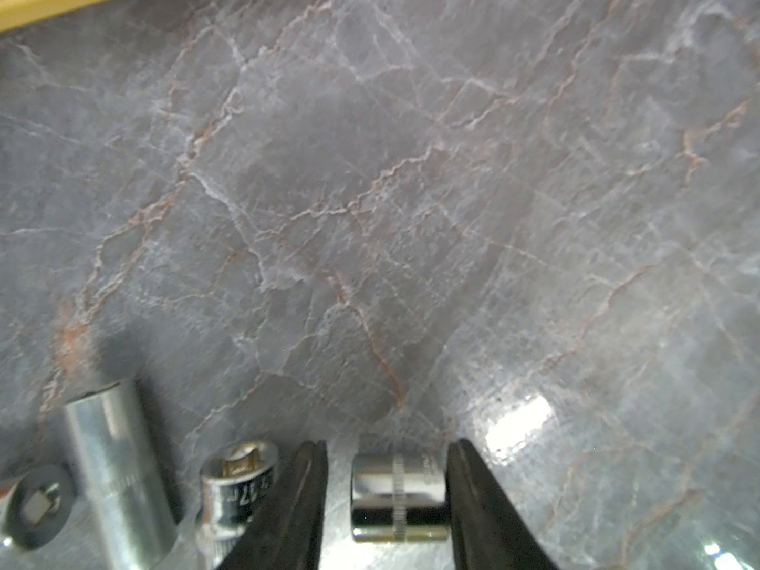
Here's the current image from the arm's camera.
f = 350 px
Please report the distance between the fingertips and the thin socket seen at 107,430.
approximately 7.6 centimetres
